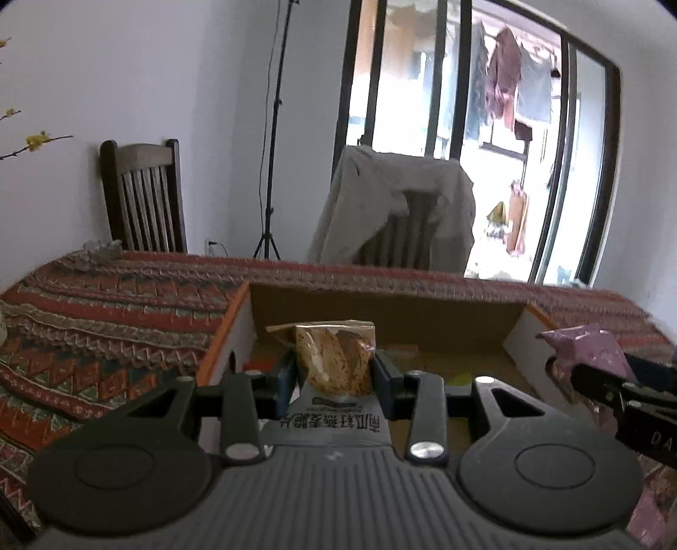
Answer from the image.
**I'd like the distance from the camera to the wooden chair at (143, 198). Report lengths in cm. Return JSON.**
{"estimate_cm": 75.6}

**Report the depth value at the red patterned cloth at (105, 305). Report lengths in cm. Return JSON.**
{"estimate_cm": 34.9}

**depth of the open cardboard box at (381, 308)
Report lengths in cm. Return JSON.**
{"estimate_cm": 32.6}

